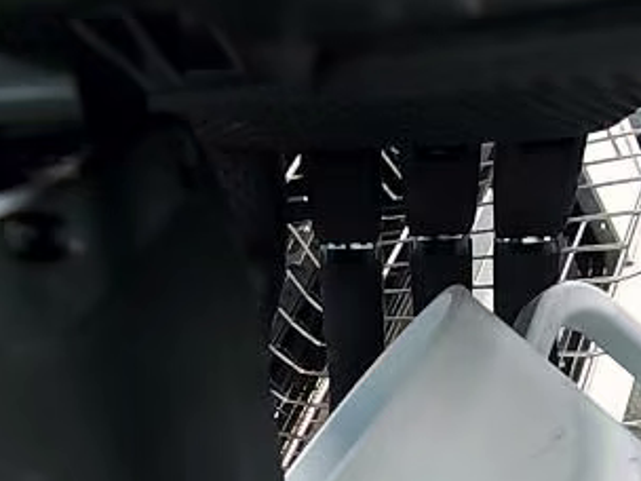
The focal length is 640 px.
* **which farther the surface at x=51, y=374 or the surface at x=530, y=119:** the surface at x=530, y=119
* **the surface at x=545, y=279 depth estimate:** 5.2 inches
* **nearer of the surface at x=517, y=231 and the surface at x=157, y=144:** the surface at x=157, y=144
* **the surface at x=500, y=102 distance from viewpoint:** 2.8 inches
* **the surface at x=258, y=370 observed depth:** 2.5 inches
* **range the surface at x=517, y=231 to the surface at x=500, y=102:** 2.5 inches
